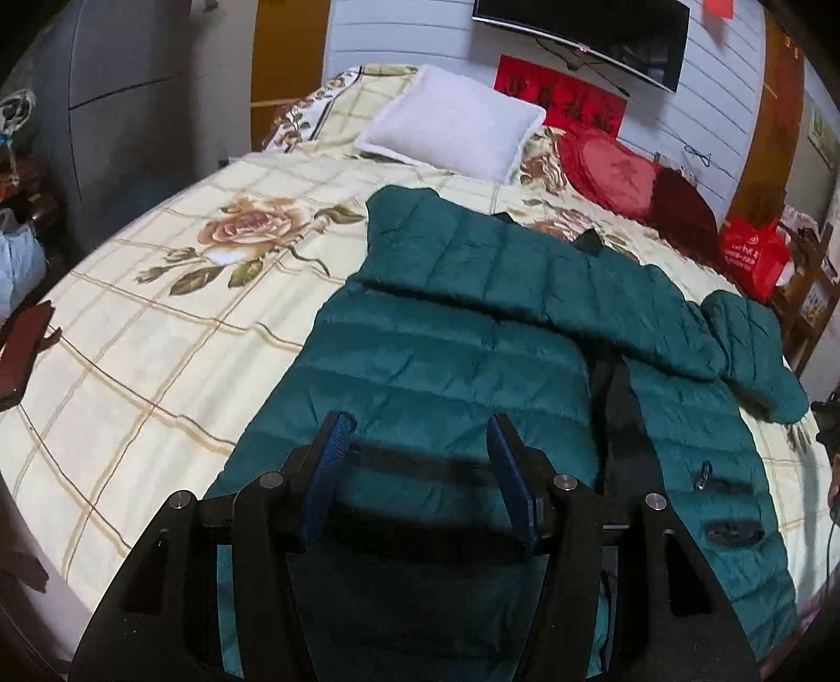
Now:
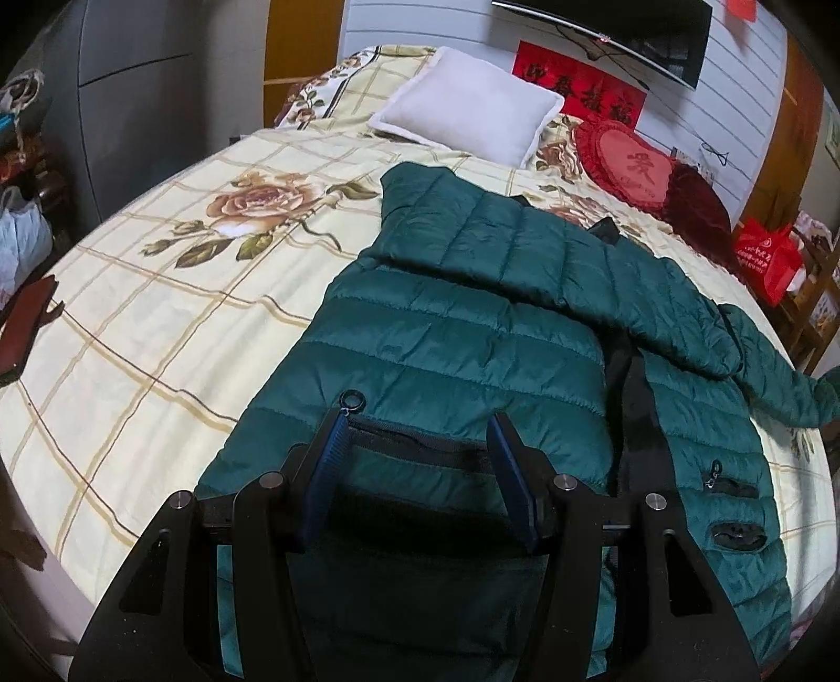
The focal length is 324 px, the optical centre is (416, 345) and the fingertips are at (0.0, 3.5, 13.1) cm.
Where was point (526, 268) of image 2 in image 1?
[509, 286]
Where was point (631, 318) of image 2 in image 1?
[614, 328]
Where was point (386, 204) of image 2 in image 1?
[371, 228]
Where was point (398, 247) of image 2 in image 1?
[384, 271]
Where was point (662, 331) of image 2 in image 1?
[646, 340]
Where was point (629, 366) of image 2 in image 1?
[613, 375]
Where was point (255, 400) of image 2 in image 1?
[252, 424]
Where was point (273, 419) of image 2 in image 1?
[270, 441]
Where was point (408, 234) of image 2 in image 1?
[393, 258]
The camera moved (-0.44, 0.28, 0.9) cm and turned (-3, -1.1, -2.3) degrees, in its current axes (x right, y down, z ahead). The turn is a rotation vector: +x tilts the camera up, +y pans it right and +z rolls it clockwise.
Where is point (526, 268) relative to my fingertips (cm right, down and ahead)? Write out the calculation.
In image 1: (509, 286)
Lens distortion: small
With the camera's turn undone = (509, 286) rotated by (3, 1.1, 2.3) degrees = (519, 272)
Disparity in x = 519 - 526 = -7 px, too small to triangulate
Depth by eye ≈ 23.9 cm
Right of the camera ≈ 8.7 cm
Down from the camera ≈ -6.1 cm
From the fingertips = (right, down, depth) - fingertips = (8.7, -6.1, 23.9) - (0.0, 3.5, 13.1) = (8.7, -9.6, 10.8) cm
Would the fingertips close on that exact spot? no
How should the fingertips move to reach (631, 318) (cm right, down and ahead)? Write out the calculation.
In image 1: (614, 328)
Lens distortion: too large to triangulate
Depth by eye ≈ 22.6 cm
Right of the camera ≈ 17.9 cm
Down from the camera ≈ -2.3 cm
From the fingertips = (right, down, depth) - fingertips = (17.9, -2.3, 22.6) - (0.0, 3.5, 13.1) = (17.9, -5.8, 9.5) cm
Would the fingertips close on that exact spot? no
